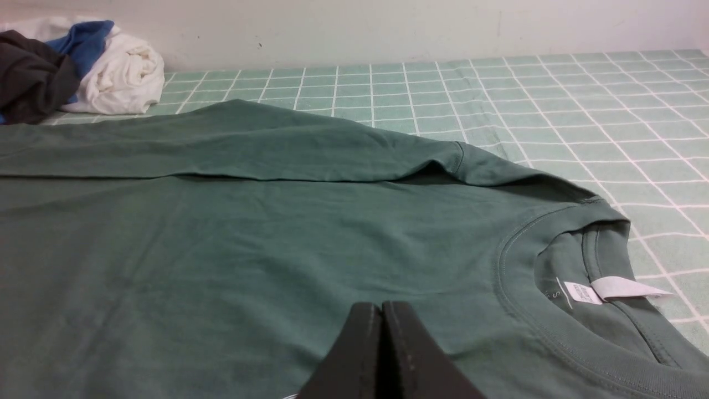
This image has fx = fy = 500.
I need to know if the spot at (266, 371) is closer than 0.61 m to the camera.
yes
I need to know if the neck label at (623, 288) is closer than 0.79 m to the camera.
yes
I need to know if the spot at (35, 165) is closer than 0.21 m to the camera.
no
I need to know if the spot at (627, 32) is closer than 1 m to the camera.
yes
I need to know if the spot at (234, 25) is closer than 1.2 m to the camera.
yes
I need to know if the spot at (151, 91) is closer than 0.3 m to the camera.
no
